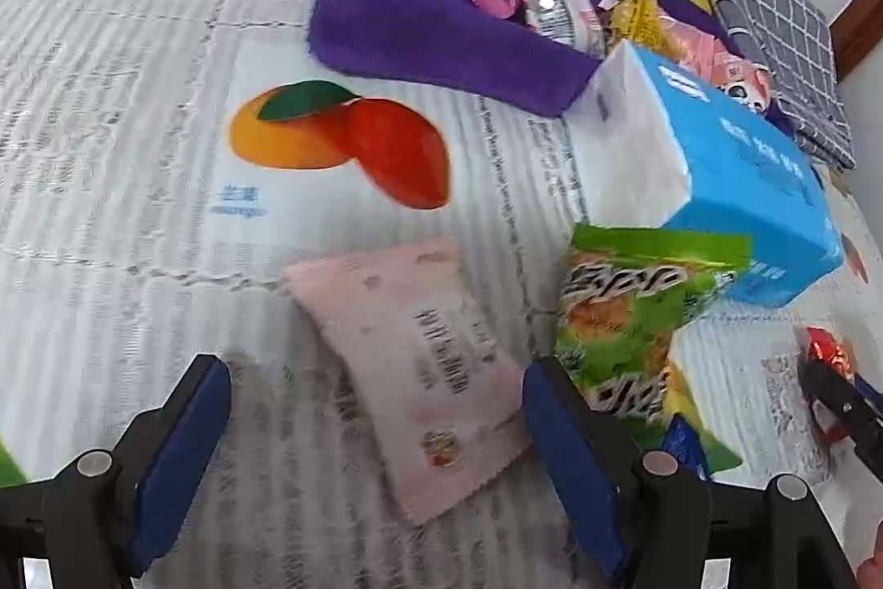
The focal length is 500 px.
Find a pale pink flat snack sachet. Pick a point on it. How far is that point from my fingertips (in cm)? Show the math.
Where the fingertips would meet: at (373, 362), depth ≈ 13.1 cm
Pale pink flat snack sachet: at (414, 369), depth ≈ 12.3 cm
Forward = object depth - fingertip depth = 12.3 - 13.1 = -0.8 cm
Right of the fingertips ≈ 1.0 cm
Down from the fingertips ≈ 0.0 cm
Straight-line distance = √(forward² + right² + down²) = √((-0.8)² + 1.0² + 0.0²) = 1.3 cm
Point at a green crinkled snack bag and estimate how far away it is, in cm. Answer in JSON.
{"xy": [633, 320], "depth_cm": 12.6}
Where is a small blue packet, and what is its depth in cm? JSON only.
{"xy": [685, 446], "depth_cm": 12.6}
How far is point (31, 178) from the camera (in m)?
0.132
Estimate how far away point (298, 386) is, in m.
0.126
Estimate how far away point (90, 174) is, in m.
0.139
